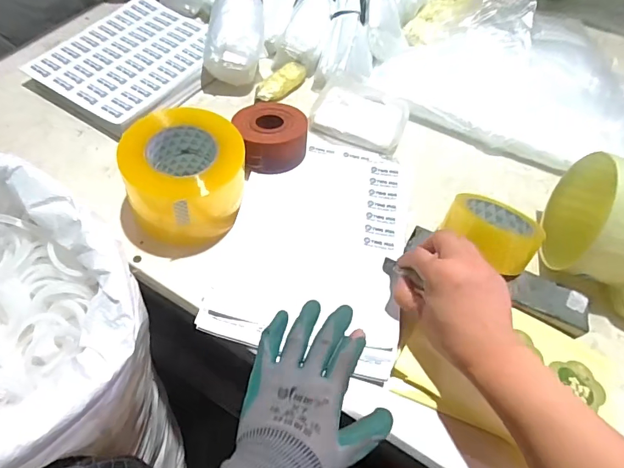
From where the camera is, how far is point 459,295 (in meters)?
0.408

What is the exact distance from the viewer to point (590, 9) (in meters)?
0.933

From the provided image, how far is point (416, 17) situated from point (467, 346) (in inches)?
24.47

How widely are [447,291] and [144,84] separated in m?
0.505

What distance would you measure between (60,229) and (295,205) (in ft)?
0.897

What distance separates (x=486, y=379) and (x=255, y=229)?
0.294m

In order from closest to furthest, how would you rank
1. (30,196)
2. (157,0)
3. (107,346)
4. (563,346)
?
(107,346), (30,196), (563,346), (157,0)

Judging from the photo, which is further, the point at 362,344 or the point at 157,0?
the point at 157,0

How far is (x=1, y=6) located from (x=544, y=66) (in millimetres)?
994

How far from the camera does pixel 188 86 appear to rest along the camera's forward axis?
658 millimetres

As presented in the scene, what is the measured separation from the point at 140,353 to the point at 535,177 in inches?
22.96

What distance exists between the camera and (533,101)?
69.0 cm

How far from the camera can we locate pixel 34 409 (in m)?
0.352

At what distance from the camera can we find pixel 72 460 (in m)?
0.413

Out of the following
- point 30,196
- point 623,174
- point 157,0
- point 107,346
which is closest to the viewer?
point 107,346

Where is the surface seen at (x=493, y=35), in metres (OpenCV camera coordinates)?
(0.288, -0.317, 0.731)

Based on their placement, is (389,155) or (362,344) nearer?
(362,344)

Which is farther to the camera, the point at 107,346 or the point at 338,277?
the point at 338,277

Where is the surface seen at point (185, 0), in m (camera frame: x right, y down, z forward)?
(-0.227, -0.418, 0.765)

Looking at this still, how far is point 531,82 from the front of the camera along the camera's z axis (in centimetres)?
69.8

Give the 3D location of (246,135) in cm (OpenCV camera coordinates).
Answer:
(-8.4, -12.5, 55.3)

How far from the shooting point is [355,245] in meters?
0.531

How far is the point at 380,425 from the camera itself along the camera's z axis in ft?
1.350
